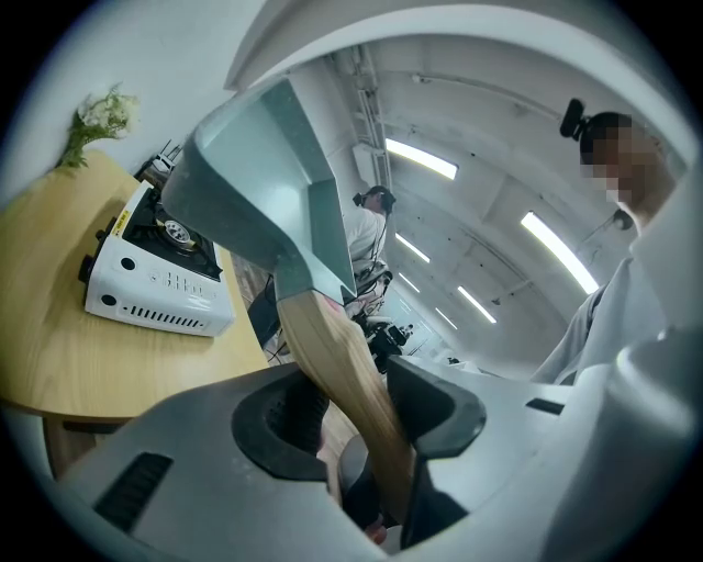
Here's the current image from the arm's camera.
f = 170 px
Input: Compare the surface at (x=360, y=128) with the surface at (x=256, y=346): which one is closer to the camera? Answer in a sentence.
Output: The surface at (x=360, y=128) and the surface at (x=256, y=346) differ in depth, and the closer of them is the surface at (x=256, y=346).
Input: The surface at (x=256, y=346) from the surface at (x=428, y=339), distance, in m? Roughly is fine. Answer in a sentence.
Output: The 3D distance between the surface at (x=256, y=346) and the surface at (x=428, y=339) comes to 6.4 metres.
Input: For my depth test, please say which of the surface at (x=205, y=333) and the surface at (x=428, y=339) is the farther object. Answer in a sentence.
Output: Of the surface at (x=205, y=333) and the surface at (x=428, y=339), the camera is farther from the surface at (x=428, y=339).
Input: Find the depth of the surface at (x=411, y=223). Measure in m. Roughly is fine. Answer in a sentence.
Output: Relative to the camera, the surface at (x=411, y=223) sits at a depth of 4.6 metres.
